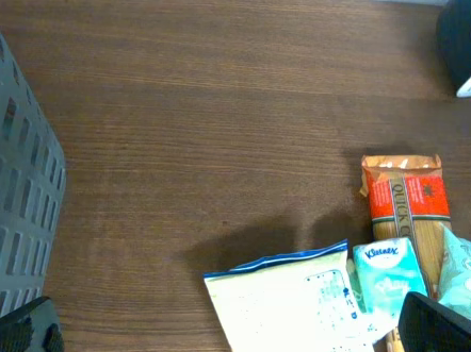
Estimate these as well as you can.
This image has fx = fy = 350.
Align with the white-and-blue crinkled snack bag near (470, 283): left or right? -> right
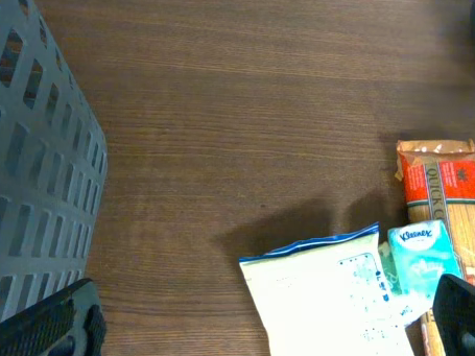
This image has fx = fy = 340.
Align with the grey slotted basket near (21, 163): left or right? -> left
